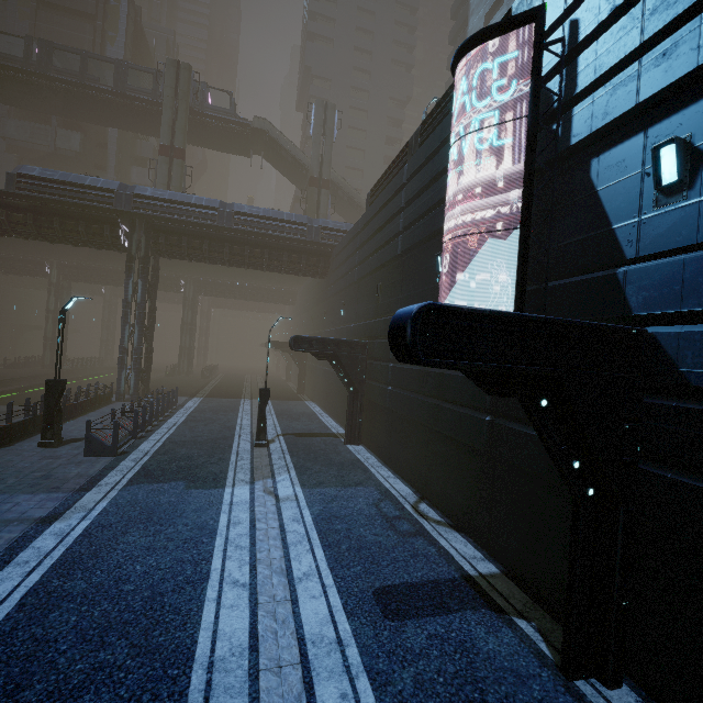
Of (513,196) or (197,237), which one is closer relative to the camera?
(513,196)

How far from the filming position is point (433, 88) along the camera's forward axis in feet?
253

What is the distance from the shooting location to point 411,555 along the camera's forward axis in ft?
25.2

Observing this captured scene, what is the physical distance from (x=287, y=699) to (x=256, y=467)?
856 cm

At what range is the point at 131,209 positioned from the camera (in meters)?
22.1

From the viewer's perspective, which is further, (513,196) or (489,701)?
(513,196)

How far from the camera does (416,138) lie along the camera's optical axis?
1374 centimetres

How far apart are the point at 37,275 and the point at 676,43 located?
5138 cm

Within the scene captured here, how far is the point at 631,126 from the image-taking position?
555 cm

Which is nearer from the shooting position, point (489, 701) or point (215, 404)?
point (489, 701)

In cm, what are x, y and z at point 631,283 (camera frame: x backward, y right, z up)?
(-516, 410, 99)

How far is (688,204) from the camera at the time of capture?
4.73 meters

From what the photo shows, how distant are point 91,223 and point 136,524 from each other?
71.8 ft

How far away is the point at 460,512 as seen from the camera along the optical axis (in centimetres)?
905

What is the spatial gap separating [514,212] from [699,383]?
16.8 feet

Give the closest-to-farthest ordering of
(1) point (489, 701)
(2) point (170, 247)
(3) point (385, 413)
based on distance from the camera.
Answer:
(1) point (489, 701)
(3) point (385, 413)
(2) point (170, 247)

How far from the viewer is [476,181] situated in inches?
359

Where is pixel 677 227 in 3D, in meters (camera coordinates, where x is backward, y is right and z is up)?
(-4.83, 4.48, 1.70)

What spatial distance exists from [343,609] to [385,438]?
8.52m

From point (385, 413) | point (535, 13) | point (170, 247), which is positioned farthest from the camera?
point (170, 247)

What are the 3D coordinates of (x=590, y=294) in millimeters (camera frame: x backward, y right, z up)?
(-5773, 3924, 929)

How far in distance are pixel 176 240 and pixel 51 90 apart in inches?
975

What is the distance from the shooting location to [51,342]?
3856 centimetres
